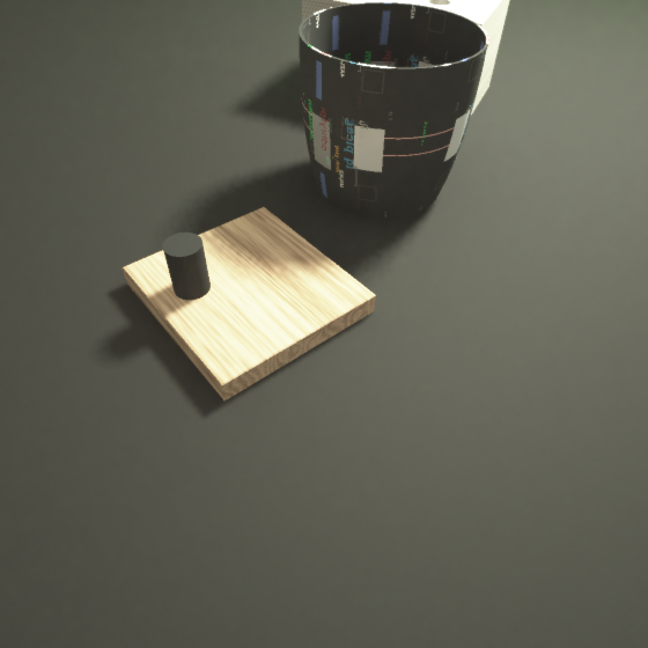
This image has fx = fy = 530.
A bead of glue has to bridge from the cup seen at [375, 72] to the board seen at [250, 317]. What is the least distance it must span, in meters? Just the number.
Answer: 0.04
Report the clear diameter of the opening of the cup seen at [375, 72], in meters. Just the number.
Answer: 0.10
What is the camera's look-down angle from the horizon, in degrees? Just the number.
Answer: 47
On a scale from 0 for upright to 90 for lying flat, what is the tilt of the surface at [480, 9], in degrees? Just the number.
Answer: 90
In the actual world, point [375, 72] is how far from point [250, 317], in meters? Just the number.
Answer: 0.13
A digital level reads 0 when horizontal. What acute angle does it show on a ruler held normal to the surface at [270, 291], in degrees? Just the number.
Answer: 90
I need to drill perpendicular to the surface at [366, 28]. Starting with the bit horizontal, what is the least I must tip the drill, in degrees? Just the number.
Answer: 1
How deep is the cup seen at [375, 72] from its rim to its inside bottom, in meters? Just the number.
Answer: 0.09
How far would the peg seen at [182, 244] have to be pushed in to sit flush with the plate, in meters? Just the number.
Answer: 0.03
